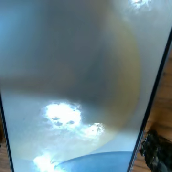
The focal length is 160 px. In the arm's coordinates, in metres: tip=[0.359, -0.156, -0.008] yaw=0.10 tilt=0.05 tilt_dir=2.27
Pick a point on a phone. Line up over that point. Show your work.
Phone: pixel (70, 71)
Where the gripper would land: (73, 141)
Gap right in the image ≈ -0.002 m
Gap up in the image ≈ 0.044 m
Image right, in the arm's axes = (cos(yaw), sin(yaw)) = (cos(0.10), sin(0.10)) = (0.995, 0.100)
Image up, in the arm's axes = (-sin(yaw), cos(yaw)) = (-0.100, 0.995)
Move = gap right × image right + gap up × image up = -0.002 × (0.995, 0.100) + 0.044 × (-0.100, 0.995) = (-0.006, 0.044) m
Goal = tip + move = (0.359, -0.156) + (-0.006, 0.044) = (0.353, -0.112) m
Distance to move = √((-0.006)² + 0.044²) = 0.044 m
Lined up before moving (within 0.02 m)? 0.044 ≥ 0.02, so no
